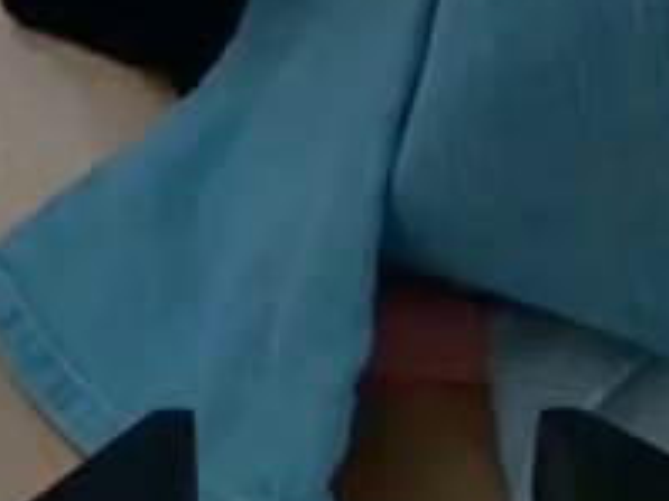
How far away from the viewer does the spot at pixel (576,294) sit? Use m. 0.265 meters
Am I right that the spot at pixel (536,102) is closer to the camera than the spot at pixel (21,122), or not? yes
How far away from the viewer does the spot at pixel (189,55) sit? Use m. 0.478 meters
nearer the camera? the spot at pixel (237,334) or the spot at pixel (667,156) the spot at pixel (667,156)
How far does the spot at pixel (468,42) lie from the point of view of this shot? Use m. 0.240 meters
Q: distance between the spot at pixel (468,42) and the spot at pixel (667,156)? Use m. 0.050 meters
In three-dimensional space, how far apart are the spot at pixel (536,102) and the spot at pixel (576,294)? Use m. 0.056 meters
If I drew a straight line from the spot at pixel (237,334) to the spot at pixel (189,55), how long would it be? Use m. 0.186 meters
